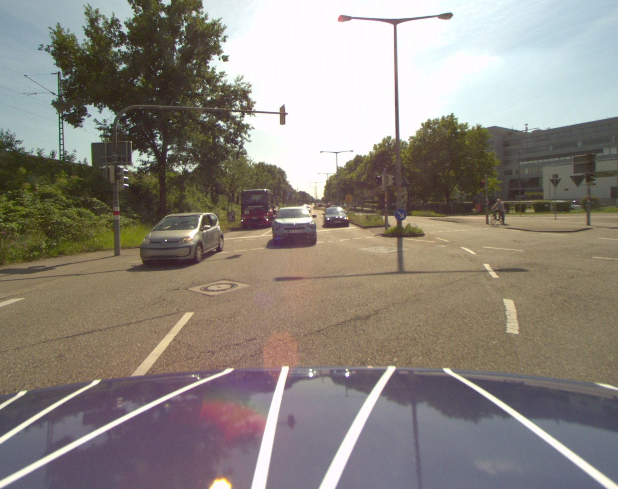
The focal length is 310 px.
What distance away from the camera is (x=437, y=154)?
1938 inches

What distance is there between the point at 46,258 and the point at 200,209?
24253 mm

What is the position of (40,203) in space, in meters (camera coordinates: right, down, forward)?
(-11.54, -1.73, 12.53)

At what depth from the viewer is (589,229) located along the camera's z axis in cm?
1920

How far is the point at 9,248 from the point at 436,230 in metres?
20.0

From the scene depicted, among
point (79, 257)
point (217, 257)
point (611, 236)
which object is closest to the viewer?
point (217, 257)

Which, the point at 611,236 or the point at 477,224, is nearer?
the point at 611,236

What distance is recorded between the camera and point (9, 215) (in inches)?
393

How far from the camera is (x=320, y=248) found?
1240cm

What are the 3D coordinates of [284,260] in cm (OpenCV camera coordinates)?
(-79, 47, 971)

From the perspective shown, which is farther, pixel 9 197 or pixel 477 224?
pixel 477 224

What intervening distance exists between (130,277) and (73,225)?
19.6ft

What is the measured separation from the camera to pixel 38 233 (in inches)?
436

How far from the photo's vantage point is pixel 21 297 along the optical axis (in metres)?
6.23

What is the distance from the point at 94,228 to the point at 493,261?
1592 centimetres

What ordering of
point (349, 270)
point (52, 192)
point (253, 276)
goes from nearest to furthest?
point (253, 276) < point (349, 270) < point (52, 192)

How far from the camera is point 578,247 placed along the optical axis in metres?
11.7

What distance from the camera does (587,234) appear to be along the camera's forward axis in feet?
54.4

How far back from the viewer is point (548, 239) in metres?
14.4

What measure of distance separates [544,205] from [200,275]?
148ft

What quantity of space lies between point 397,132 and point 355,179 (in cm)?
5325

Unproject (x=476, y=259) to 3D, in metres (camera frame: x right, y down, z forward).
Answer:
(4.74, 0.37, 9.46)

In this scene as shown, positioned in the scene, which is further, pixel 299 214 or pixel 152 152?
pixel 152 152
